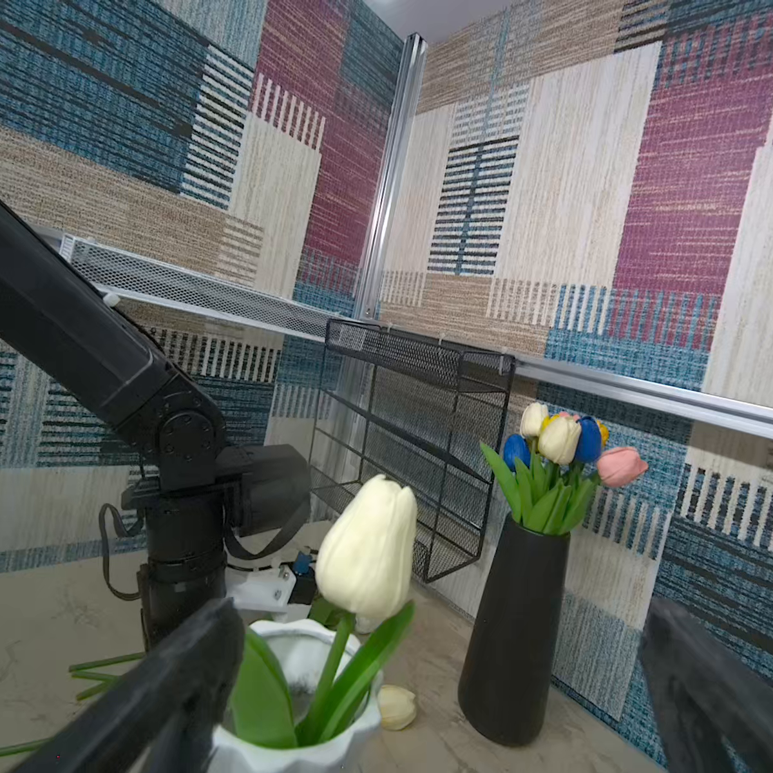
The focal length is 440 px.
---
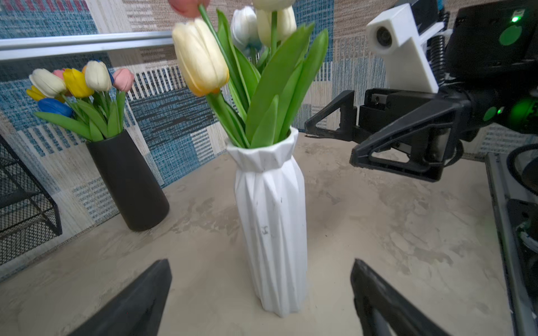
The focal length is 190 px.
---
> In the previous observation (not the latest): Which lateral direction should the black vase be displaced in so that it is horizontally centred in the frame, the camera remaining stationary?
left
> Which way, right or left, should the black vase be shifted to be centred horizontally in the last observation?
right
